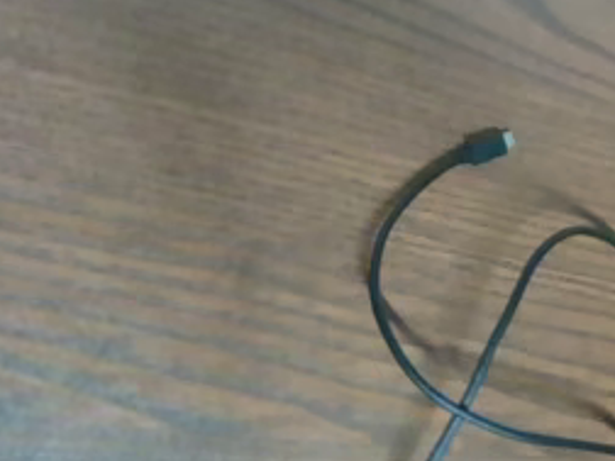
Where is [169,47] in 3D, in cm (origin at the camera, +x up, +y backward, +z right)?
(8.0, -37.0, -5.8)

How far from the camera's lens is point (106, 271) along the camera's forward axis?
34.9 cm

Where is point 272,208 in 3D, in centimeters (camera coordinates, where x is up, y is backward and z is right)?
(1.0, -36.7, -1.4)

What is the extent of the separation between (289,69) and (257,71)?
0.58 inches

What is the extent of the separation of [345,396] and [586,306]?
0.135 metres

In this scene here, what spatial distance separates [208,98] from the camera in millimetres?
369

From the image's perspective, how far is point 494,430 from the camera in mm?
369

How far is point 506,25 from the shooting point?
40.7 centimetres

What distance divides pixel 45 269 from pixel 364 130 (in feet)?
0.496

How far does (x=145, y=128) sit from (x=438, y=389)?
17.5 cm

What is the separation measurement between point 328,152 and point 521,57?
0.386 feet

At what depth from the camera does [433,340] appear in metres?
0.371

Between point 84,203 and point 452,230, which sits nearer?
point 84,203

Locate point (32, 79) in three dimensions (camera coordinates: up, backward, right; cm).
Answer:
(6.2, -35.6, -11.0)

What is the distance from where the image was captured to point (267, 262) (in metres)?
0.362

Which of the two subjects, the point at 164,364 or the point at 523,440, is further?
the point at 523,440

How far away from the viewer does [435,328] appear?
0.372 meters

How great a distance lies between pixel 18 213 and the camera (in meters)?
0.346

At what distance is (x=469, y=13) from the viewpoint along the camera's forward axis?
0.403 m
